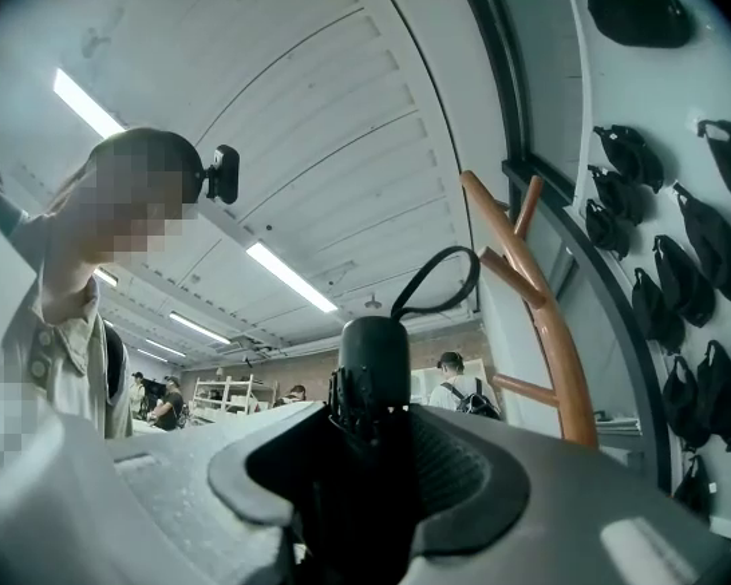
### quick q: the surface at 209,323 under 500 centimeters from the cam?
yep

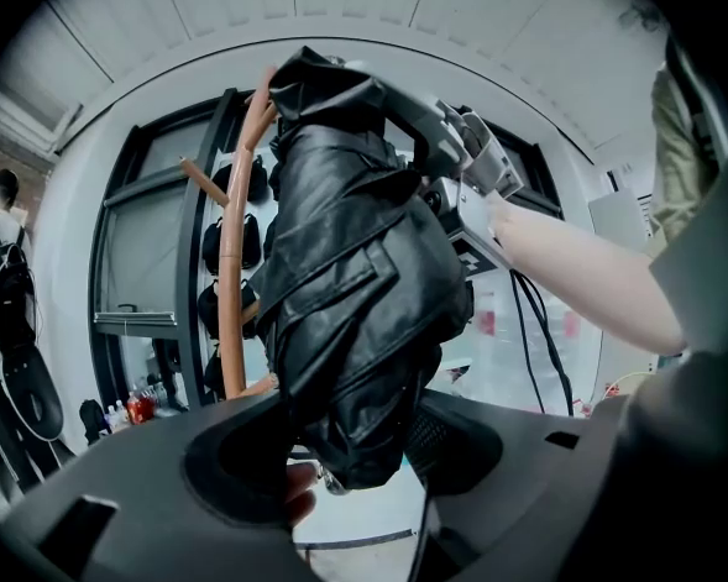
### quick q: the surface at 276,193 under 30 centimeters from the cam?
nope

